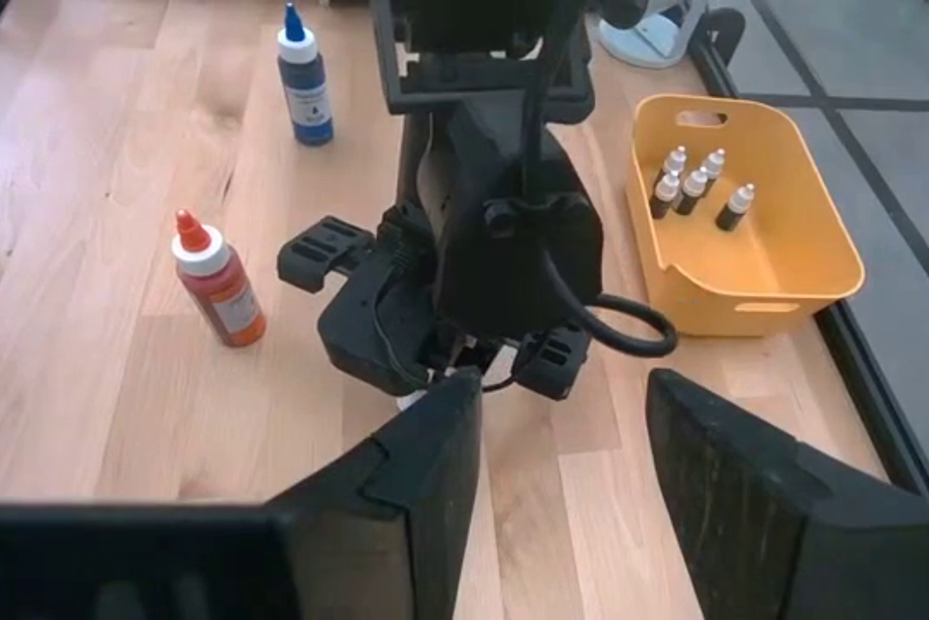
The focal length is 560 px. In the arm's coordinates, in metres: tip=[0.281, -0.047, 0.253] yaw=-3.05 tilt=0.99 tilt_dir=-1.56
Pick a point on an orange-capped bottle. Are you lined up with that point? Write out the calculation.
Orange-capped bottle: at (209, 264)
Going straight down, the gripper lands at: (471, 600)
Offset right in the image ≈ -0.164 m
Offset up in the image ≈ 0.153 m
Image right, in the arm's axes = (cos(yaw), sin(yaw)) = (cos(-3.05), sin(-3.05)) = (-0.996, -0.091)
Image up, in the arm's axes = (-sin(yaw), cos(yaw)) = (0.091, -0.996)
Move = offset right * image right + offset up * image up = -0.164 * (-0.996, -0.091) + 0.153 * (0.091, -0.996) = (0.177, -0.137) m
New position = tip + move = (0.281, -0.047) + (0.177, -0.137) = (0.458, -0.184) m
Distance to move = sqrt(0.177^2 + (-0.137)^2) = 0.224 m
Lined up (within 0.02 m)? 0.224 >= 0.02, so no
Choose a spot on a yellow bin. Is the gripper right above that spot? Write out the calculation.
Yellow bin: at (771, 266)
Going straight down, the gripper lands at: (471, 600)
Offset right in the image ≈ 0.247 m
Offset up in the image ≈ 0.263 m
Image right, in the arm's axes = (cos(yaw), sin(yaw)) = (cos(-3.05), sin(-3.05)) = (-0.996, -0.091)
Image up, in the arm's axes = (-sin(yaw), cos(yaw)) = (0.091, -0.996)
Move = offset right * image right + offset up * image up = 0.247 * (-0.996, -0.091) + 0.263 * (0.091, -0.996) = (-0.222, -0.284) m
New position = tip + move = (0.281, -0.047) + (-0.222, -0.284) = (0.059, -0.331) m
Distance to move = sqrt((-0.222)^2 + (-0.284)^2) = 0.360 m
Lined up (within 0.02 m)? 0.360 >= 0.02, so no
